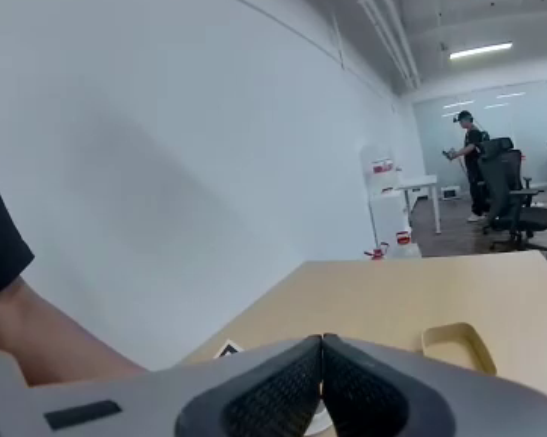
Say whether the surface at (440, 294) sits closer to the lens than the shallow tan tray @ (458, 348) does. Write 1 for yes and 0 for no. 0
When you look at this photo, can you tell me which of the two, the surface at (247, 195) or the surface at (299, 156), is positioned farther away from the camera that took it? surface at (299, 156)
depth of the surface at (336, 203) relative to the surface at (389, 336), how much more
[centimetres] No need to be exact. 95
